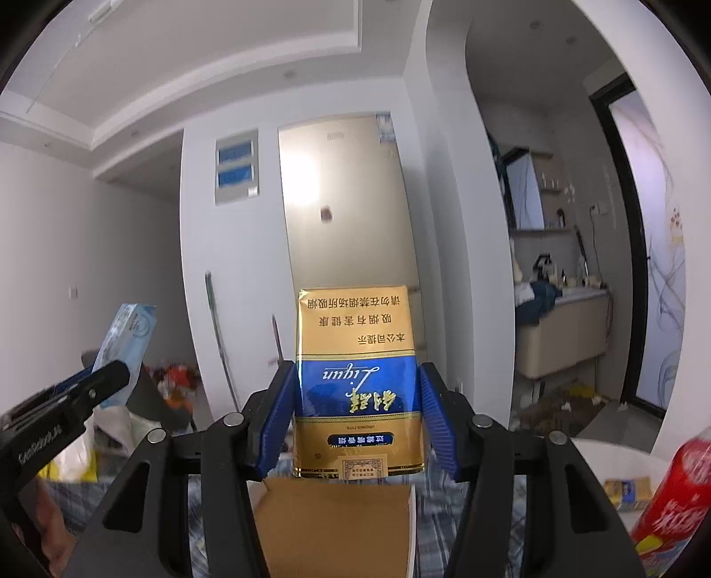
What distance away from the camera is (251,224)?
1.594 metres

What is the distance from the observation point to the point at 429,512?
0.274 m

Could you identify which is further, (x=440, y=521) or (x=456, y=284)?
(x=456, y=284)

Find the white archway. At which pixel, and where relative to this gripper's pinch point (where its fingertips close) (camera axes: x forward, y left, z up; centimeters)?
(449, 187), offset (111.7, -48.0, 59.0)

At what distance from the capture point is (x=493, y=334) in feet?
3.925

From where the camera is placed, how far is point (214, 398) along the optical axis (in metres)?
1.684

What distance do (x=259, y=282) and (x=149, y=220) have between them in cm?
227.7

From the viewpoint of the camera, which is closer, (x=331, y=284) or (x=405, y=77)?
(x=331, y=284)

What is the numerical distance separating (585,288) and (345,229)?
1.536 m

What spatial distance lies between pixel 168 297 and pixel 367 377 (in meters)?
3.559

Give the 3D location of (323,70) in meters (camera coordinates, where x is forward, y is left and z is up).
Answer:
(1.366, 0.210, 1.533)

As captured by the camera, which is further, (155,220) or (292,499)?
(155,220)

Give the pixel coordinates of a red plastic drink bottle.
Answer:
(667, 502)

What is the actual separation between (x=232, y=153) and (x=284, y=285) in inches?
39.61

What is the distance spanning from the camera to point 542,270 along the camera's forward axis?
151.9 cm

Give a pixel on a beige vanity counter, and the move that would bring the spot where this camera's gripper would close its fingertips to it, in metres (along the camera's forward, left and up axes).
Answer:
[565, 329], offset (1.019, -1.138, -0.138)

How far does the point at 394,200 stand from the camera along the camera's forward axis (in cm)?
107.5

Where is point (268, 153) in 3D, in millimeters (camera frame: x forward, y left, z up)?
(1556, 562, 940)

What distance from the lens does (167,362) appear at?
266.2cm

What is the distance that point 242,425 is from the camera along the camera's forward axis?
6.9cm
